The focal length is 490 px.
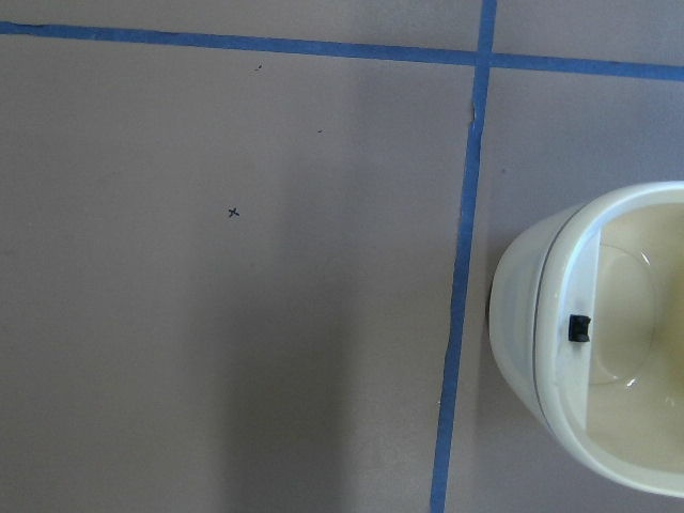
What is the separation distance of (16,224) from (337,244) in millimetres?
245

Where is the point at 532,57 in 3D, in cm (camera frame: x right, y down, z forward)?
(13.4, -14.0, 35.0)

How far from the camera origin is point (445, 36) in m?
0.355

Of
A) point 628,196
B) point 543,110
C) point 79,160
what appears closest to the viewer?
point 628,196

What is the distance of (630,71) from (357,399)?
0.987 feet

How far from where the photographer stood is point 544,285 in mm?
219

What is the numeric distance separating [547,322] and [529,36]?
0.232m

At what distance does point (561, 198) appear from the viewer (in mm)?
347

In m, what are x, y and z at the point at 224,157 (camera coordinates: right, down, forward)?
(-0.087, -0.072, 0.365)

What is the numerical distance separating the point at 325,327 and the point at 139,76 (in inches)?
9.19

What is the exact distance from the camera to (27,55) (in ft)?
1.237

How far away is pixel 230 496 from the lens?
360mm

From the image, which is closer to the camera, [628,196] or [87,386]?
[628,196]

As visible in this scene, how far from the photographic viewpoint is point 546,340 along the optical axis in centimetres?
21.6

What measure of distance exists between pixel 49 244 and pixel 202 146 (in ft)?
0.453

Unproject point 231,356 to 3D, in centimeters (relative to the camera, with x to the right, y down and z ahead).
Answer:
(-8.2, 7.5, 36.2)

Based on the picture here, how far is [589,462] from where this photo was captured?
8.29 inches

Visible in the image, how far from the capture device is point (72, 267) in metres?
0.371

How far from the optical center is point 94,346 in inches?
14.54

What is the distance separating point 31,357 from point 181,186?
173mm

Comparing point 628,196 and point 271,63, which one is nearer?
point 628,196

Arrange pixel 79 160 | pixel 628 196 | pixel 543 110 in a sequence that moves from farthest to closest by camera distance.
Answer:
pixel 79 160 → pixel 543 110 → pixel 628 196

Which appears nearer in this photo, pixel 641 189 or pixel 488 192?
pixel 641 189
